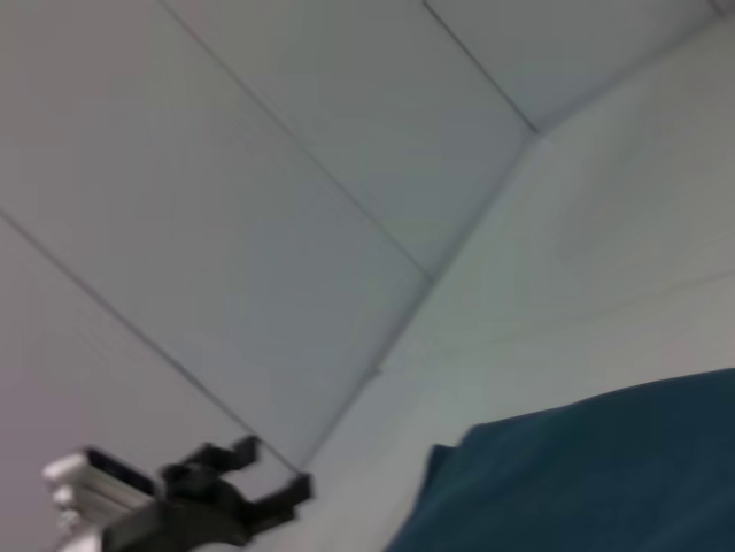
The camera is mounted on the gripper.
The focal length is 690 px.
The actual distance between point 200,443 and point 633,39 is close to 91.2 centimeters.
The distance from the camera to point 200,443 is 93.6 centimeters.
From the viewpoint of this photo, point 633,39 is 113.6 centimeters away.
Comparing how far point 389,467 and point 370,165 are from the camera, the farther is point 370,165.
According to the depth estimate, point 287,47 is 113.6 centimeters from the camera.
